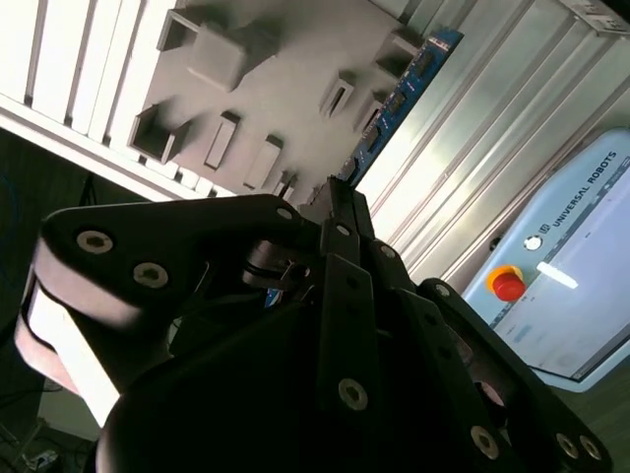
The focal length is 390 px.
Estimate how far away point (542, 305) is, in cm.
43.0
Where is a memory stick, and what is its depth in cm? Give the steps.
Position in the image: (404, 94)
Opposite edges: (345, 179), (450, 29)
Size in the image = sqrt((450 - 345)^2 + (179 - 29)^2) = 183 px
True size ≈ 7.3 cm
Distance from the camera = focal length * true size / size in the image = 390 * 7.3 / 183 = 15.6 cm
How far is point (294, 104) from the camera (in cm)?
36.0
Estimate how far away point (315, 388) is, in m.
0.066
